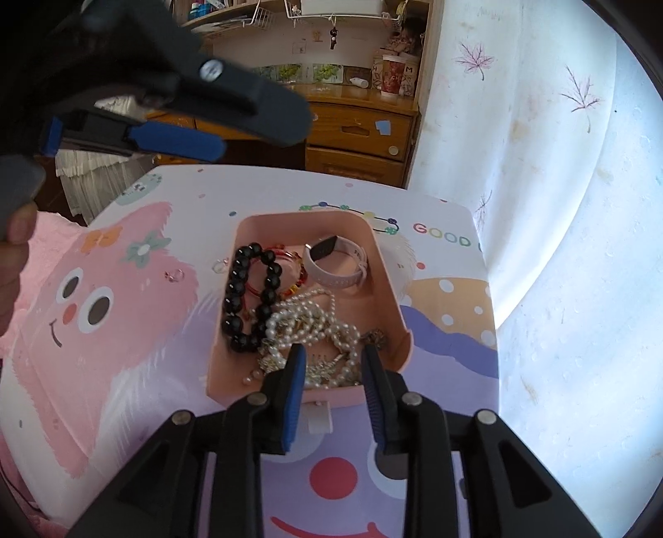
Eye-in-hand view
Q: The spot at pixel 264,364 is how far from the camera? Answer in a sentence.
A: I'd say 6.9 inches.
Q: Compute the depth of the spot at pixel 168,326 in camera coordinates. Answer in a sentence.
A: I'd say 8.0 inches.
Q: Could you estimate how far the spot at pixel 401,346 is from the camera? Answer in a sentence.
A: Its depth is about 6.6 inches.
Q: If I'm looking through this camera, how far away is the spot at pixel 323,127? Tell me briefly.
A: Estimated at 27.3 inches.
